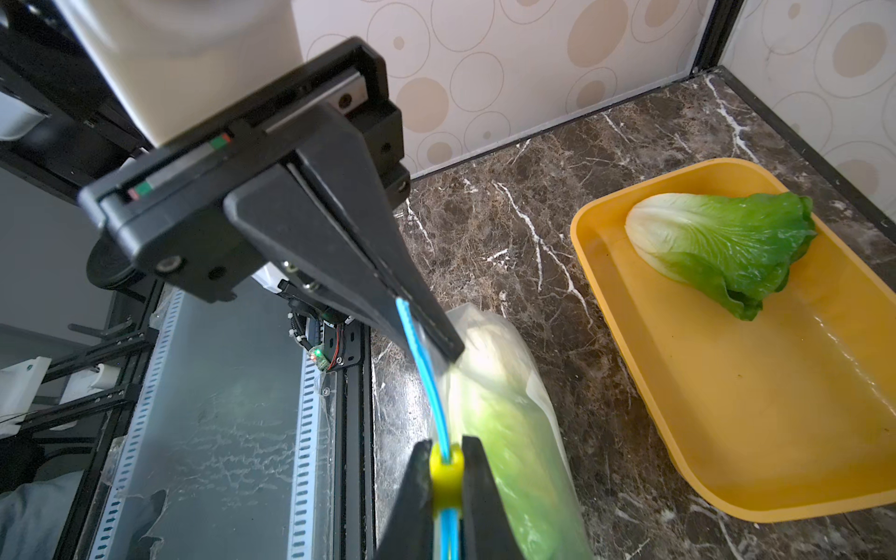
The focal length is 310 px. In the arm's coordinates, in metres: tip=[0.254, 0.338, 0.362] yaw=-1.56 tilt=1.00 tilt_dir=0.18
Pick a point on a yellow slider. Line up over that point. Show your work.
Yellow slider: pixel (446, 478)
Where the gripper would land: (448, 456)
Gap right in the image ≈ 0.004 m
Gap up in the image ≈ -0.005 m
Image right, in the arm's axes = (cos(yaw), sin(yaw)) = (cos(-1.56), sin(-1.56)) = (0.011, -1.000)
Image up, in the arm's axes = (-sin(yaw), cos(yaw)) = (1.000, 0.011)
Move = gap right · image right + gap up · image up = 0.004 · (0.011, -1.000) + (-0.005) · (1.000, 0.011) = (-0.005, -0.004) m
Target = tip + move = (0.254, 0.338) + (-0.005, -0.004) = (0.249, 0.334) m
Length of the move = √((-0.005)² + (-0.004)²) = 0.006 m
Lined up already (within 0.02 m)? 0.006 < 0.02, so yes
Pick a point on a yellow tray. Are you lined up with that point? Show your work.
Yellow tray: pixel (776, 436)
Where the gripper would land: (448, 456)
Gap right in the image ≈ 0.270 m
Gap up in the image ≈ 0.027 m
Image right, in the arm's axes = (cos(yaw), sin(yaw)) = (cos(-1.56), sin(-1.56)) = (0.011, -1.000)
Image up, in the arm's axes = (-sin(yaw), cos(yaw)) = (1.000, 0.011)
Move = gap right · image right + gap up · image up = 0.270 · (0.011, -1.000) + 0.027 · (1.000, 0.011) = (0.030, -0.270) m
Target = tip + move = (0.254, 0.338) + (0.030, -0.270) = (0.284, 0.068) m
Length of the move = √(0.030² + (-0.270)²) = 0.272 m
Lined up (within 0.02 m)? 0.272 ≥ 0.02, so no
